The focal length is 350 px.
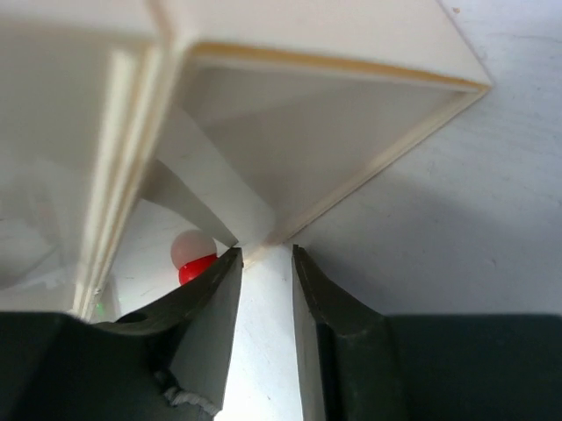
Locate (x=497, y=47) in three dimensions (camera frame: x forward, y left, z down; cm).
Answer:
(8.0, -5.1, -3.9)

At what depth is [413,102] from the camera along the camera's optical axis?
0.254 ft

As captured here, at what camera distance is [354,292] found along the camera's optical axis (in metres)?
0.130

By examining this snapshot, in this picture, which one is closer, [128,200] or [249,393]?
[128,200]

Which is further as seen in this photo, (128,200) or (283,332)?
(283,332)

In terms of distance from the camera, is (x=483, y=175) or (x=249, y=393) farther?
(x=249, y=393)

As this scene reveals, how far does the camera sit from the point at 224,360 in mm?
100

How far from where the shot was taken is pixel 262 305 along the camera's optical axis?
0.604 feet

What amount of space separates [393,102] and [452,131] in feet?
0.086

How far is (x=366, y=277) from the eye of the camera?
123mm

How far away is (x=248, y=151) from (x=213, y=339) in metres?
0.047

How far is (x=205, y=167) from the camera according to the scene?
0.073 meters

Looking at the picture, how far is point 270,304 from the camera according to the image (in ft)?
0.582

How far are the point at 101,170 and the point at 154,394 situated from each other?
4.0cm

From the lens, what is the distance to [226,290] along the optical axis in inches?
4.04

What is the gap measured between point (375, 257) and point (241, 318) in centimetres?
11.4

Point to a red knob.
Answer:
[198,267]

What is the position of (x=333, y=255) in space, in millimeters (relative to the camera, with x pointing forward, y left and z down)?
(135, -20, 16)
